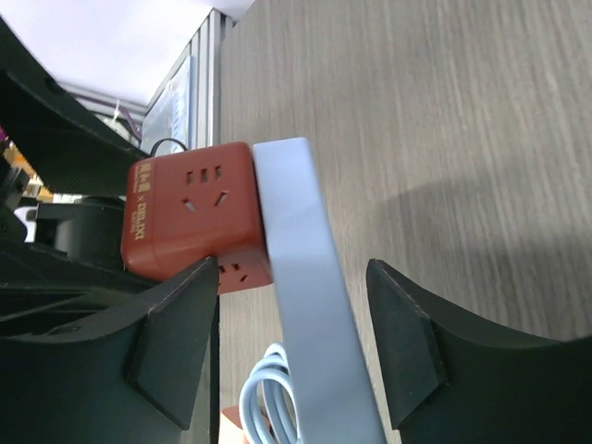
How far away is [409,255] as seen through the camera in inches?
7.74

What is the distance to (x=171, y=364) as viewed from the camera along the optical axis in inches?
3.76

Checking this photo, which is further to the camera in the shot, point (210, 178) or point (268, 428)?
point (268, 428)

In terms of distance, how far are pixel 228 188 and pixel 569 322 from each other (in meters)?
0.145

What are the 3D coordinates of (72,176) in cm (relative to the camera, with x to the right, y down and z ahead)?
(-11.3, -2.3, 18.0)

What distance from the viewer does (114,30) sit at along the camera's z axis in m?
0.501

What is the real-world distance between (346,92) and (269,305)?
0.569 feet

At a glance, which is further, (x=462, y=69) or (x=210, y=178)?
(x=462, y=69)

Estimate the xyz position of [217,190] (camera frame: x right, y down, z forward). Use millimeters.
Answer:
(-34, -13, 155)

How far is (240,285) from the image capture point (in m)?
0.165

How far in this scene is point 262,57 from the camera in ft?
1.160

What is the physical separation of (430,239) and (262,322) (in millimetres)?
168

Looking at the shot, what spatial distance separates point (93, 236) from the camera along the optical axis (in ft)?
1.063

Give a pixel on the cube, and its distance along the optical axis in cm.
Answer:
(190, 217), 14.8 cm

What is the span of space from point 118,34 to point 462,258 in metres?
0.549

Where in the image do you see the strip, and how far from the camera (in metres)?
(305, 296), 0.136 metres

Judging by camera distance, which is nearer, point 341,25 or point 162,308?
point 162,308

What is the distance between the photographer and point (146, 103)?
0.664 metres

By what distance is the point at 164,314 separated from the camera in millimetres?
90
